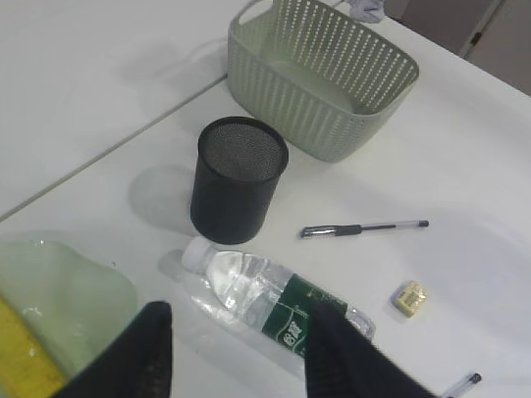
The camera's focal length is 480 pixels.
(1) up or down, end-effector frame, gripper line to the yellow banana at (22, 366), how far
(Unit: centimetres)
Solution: 16.6 centimeters down.
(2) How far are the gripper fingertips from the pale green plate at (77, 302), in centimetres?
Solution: 31.8 centimeters.
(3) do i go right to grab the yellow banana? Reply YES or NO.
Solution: NO.
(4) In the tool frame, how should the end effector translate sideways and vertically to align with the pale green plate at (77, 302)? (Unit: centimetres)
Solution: 13.4 centimeters left / 14.7 centimeters down.
